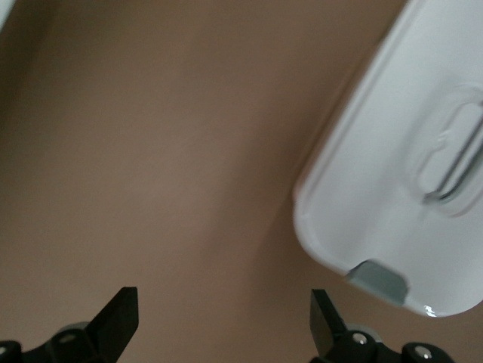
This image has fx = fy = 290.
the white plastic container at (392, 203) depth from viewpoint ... 29.3 cm
